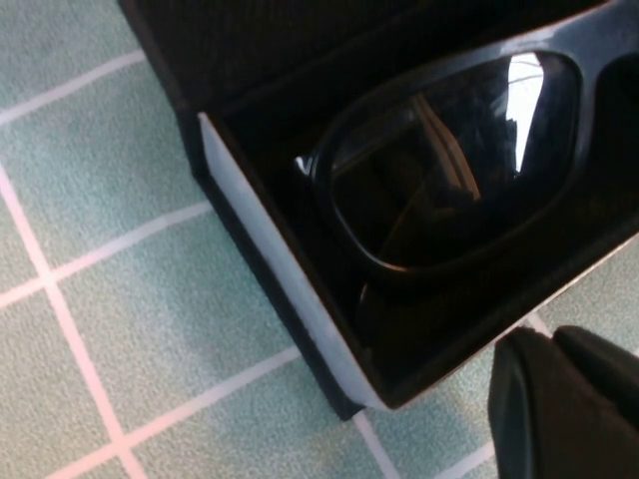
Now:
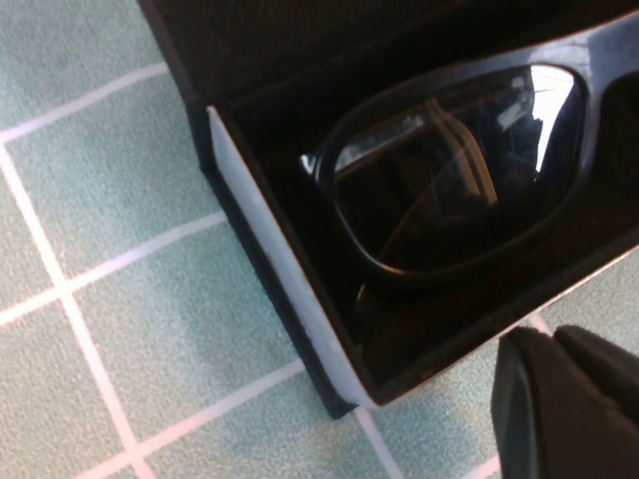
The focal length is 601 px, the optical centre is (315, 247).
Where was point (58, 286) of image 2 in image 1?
[42, 276]
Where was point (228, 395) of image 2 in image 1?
[216, 385]
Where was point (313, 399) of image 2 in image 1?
[302, 389]
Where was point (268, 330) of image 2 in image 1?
[256, 320]
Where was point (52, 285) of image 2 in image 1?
[36, 275]
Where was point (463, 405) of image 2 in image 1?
[454, 394]
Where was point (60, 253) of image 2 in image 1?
[44, 243]
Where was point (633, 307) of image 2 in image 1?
[624, 295]
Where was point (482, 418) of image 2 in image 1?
[473, 407]
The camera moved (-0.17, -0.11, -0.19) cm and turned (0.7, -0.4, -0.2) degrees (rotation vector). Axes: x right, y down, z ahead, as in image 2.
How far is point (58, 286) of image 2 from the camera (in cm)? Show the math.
In image 1: (42, 276)
Lens distortion: small
Corrected for the turn = (42, 276) rotated by (-0.7, 0.4, 0.2) degrees = (47, 282)
Parallax in x = 47 - 58 = -11 px
Pixels from centre = 47 - 315 = -268 px
Depth = (focal length * move right - pixels from centre * move ahead) / parallax = (601 * (-0.17) - (-268) * (-0.19)) / (-11) = (-102.17 - 50.92) / (-11) = -153.09 / (-11) = 13.9 cm
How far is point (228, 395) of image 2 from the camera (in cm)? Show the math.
In image 1: (216, 385)
Lens distortion: small
Corrected for the turn = (216, 385) rotated by (-0.7, 0.4, 0.2) degrees = (220, 392)
Parallax in x = 220 - 228 = -8 px, too small to triangulate
Depth ≈ 14.4 cm
